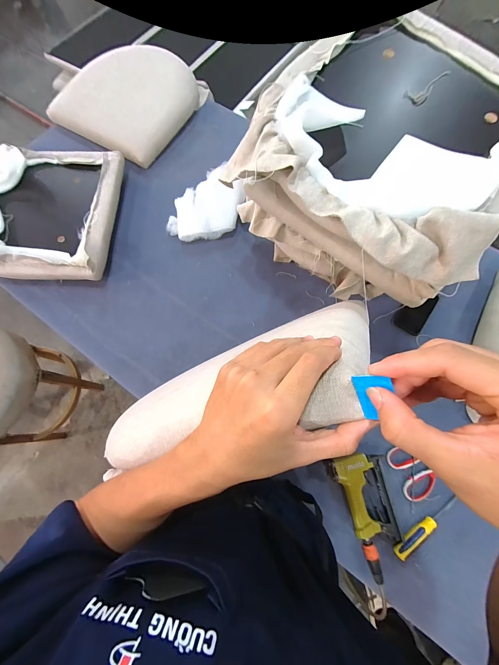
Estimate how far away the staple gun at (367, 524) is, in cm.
61.9
